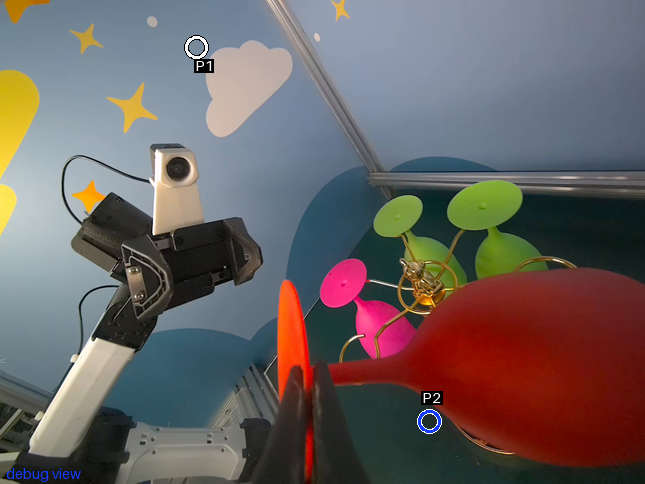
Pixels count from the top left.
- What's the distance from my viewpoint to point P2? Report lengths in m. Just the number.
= 0.514
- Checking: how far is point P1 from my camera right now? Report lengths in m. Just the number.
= 0.613
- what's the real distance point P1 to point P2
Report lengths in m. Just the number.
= 0.893
